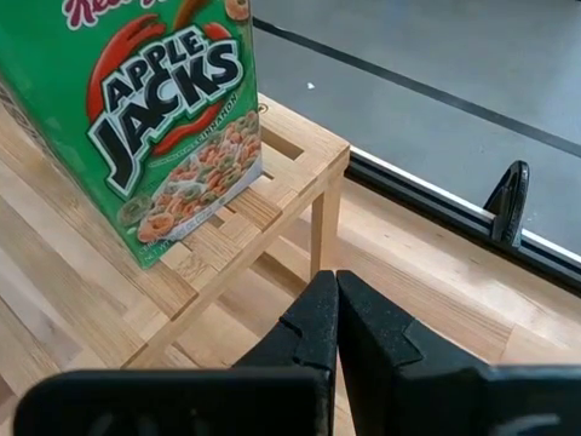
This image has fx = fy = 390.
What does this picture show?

A green Apple Jacks cereal box stands on a slatted wooden rack on a wooden surface, with a black gripper in the foreground and a grey floor beyond.

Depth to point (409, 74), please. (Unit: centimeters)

Point (409, 74) sits about 188.1 cm away.

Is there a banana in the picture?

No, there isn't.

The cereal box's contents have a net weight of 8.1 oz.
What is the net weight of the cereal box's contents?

8.1 oz

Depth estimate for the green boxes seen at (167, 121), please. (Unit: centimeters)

The camera is 13.1 cm from the green boxes seen at (167, 121).

